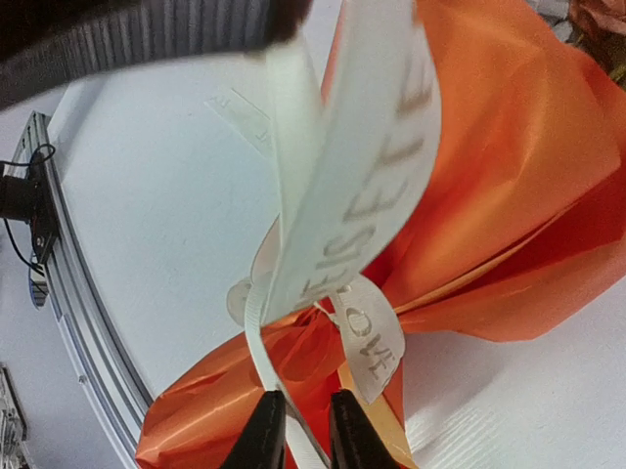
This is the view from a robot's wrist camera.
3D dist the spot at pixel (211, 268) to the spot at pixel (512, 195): 22 centimeters
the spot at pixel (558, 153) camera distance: 5 centimeters
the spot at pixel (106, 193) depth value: 33 centimeters
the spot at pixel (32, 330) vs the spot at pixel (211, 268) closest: The spot at pixel (211, 268)
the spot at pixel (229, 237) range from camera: 24 centimeters
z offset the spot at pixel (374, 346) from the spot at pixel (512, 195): 5 centimeters
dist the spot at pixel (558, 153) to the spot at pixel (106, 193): 39 centimeters
